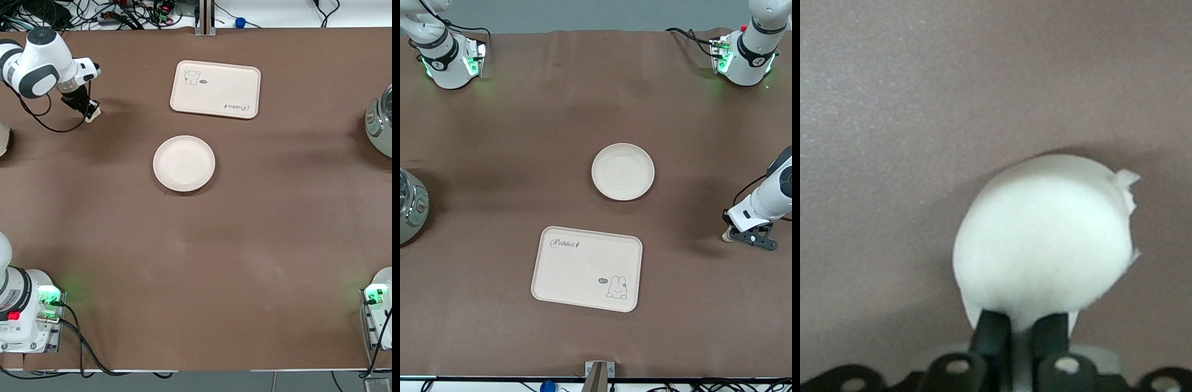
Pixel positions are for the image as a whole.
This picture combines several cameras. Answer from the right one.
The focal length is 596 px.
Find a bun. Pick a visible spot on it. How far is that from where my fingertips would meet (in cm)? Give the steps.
Where the fingertips would meet: pixel (1026, 346), depth ~ 16.4 cm
Bun: pixel (1039, 241), depth ~ 14.5 cm
Forward = object depth - fingertip depth = 14.5 - 16.4 = -1.9 cm
Right of the fingertips ~ 0.4 cm
Down from the fingertips ~ -3.3 cm
Distance = sqrt(forward**2 + right**2 + down**2) = sqrt((-1.9)**2 + 0.4**2 + (-3.3)**2) = 3.8 cm
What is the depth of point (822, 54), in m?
0.165
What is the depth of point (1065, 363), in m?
0.119
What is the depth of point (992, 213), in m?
0.149
